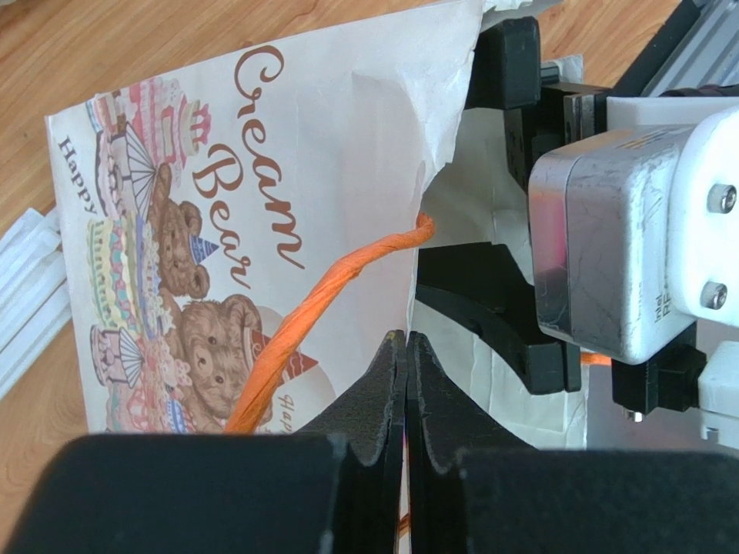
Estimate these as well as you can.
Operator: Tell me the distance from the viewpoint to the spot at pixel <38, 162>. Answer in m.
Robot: Approximately 0.356 metres.
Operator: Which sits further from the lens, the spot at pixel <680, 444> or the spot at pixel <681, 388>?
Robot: The spot at pixel <680, 444>.
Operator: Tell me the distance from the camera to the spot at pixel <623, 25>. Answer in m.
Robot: Approximately 0.507 metres.
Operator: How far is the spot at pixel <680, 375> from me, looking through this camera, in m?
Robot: Approximately 0.101 metres.
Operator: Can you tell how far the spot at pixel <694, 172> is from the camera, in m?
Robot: Approximately 0.083 metres.
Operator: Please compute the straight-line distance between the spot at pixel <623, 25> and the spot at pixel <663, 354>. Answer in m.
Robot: Approximately 0.534 metres.
